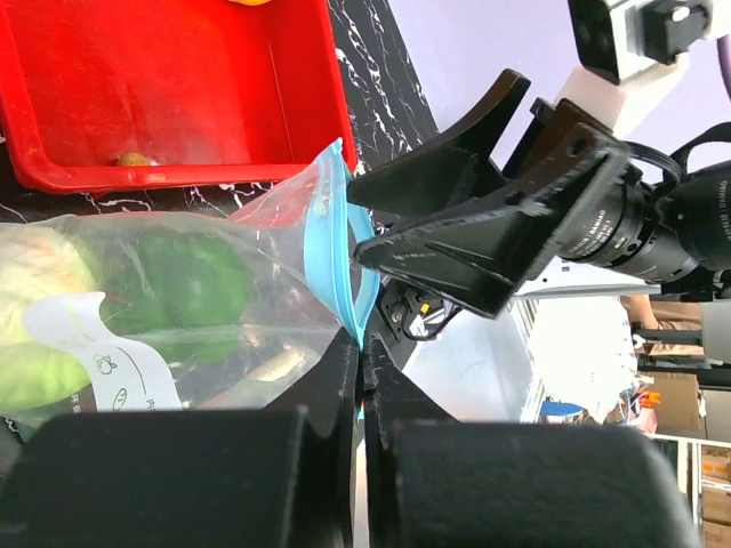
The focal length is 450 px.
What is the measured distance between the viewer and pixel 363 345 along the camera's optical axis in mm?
128

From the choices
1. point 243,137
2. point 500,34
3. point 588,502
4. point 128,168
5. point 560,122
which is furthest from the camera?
point 500,34

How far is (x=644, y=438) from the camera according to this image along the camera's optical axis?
35mm

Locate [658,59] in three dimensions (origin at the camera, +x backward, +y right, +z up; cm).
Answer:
(-19.4, 12.8, 9.6)

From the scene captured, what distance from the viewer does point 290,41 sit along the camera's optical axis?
1.505ft

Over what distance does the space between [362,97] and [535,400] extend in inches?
30.56

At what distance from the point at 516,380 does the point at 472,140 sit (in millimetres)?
789

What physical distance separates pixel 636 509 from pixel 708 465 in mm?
4539

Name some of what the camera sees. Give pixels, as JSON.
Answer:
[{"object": "lime-green fruit", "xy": [29, 377]}]

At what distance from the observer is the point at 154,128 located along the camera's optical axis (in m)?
0.371

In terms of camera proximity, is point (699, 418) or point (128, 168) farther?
point (699, 418)

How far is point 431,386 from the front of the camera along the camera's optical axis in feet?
2.236

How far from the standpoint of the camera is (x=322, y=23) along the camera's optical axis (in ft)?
1.428

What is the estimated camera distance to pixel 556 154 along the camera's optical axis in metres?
0.198

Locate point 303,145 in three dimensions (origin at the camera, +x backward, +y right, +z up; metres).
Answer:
(-0.477, -0.068, 0.142)

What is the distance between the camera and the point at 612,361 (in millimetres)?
977

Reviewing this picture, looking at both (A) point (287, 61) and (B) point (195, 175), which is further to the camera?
(A) point (287, 61)

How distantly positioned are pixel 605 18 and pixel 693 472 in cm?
438.5
